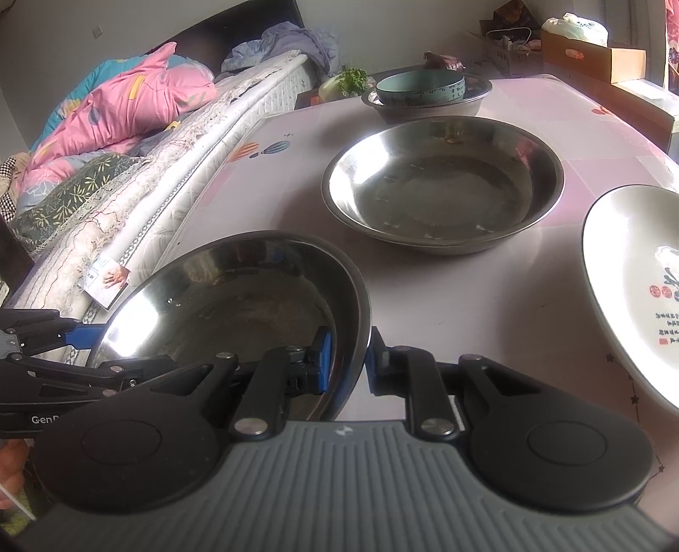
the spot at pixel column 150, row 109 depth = 26.0 inches
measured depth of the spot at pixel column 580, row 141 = 10.6 inches
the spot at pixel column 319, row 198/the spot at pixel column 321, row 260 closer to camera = the spot at pixel column 321, row 260
